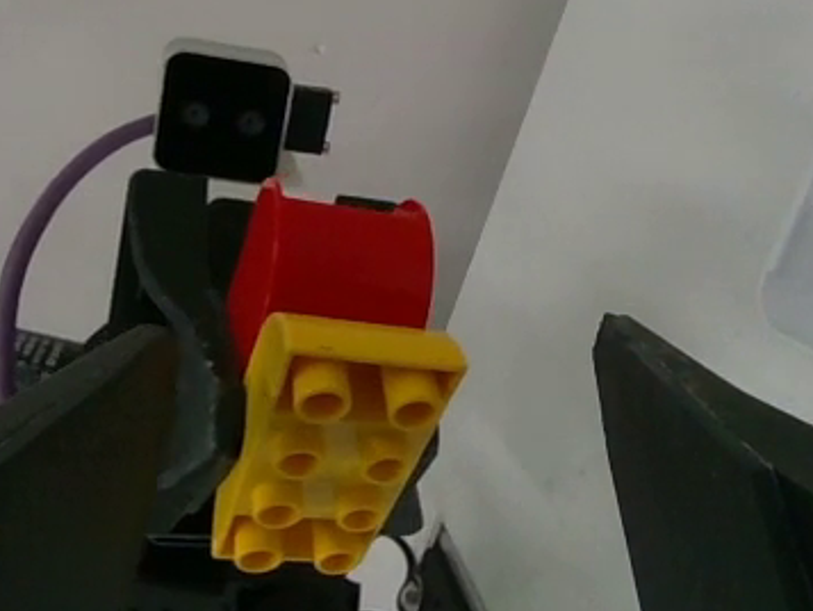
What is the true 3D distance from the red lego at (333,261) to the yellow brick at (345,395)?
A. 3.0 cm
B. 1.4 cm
A
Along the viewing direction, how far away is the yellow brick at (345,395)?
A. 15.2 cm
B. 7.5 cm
A
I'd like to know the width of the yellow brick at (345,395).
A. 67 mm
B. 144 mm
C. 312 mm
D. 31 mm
D
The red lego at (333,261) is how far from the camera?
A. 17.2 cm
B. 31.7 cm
A
